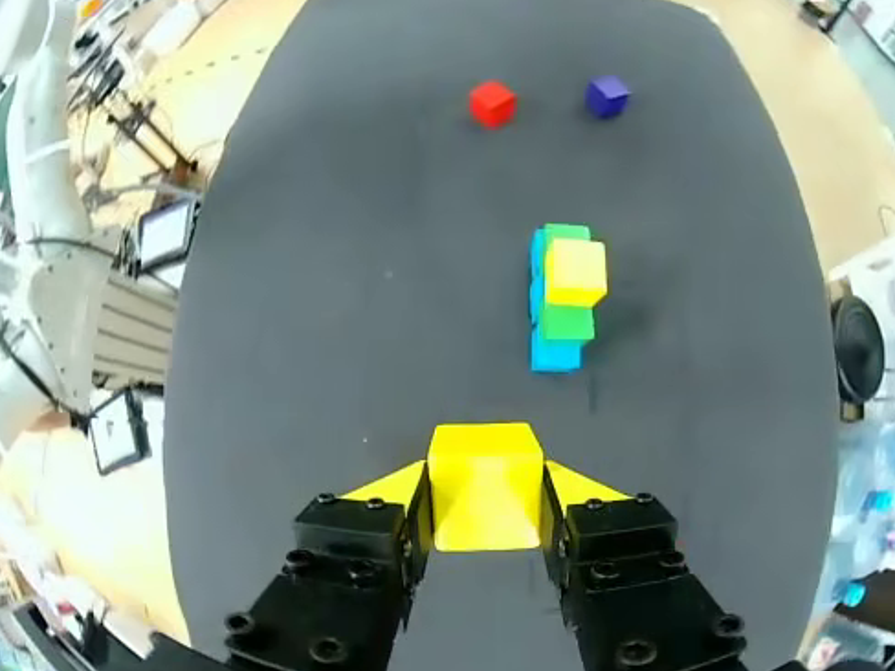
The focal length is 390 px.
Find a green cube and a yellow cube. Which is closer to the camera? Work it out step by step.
Green cube: at (563, 321), depth: about 23.4 cm
Yellow cube: at (574, 261), depth: about 21.2 cm
Depths: 21.2 < 23.4
Closer: yellow cube
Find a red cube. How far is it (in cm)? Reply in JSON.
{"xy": [494, 101], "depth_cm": 31.1}
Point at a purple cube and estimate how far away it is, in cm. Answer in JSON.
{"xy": [607, 92], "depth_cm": 32.3}
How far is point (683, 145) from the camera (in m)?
0.35
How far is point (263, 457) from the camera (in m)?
0.26
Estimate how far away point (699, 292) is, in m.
0.31
